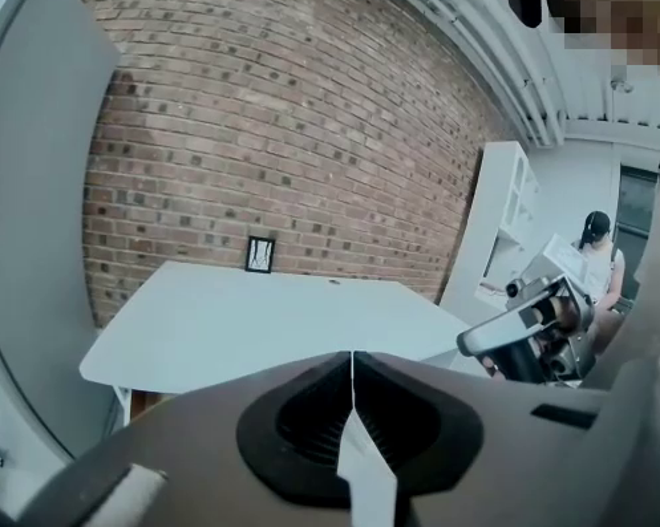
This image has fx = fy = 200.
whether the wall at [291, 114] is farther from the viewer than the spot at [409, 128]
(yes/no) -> No.
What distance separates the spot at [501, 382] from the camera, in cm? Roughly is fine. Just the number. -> 5
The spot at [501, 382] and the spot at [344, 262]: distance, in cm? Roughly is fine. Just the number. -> 101
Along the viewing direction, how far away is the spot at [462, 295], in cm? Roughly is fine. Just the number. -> 129
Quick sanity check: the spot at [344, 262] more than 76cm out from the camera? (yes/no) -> Yes.
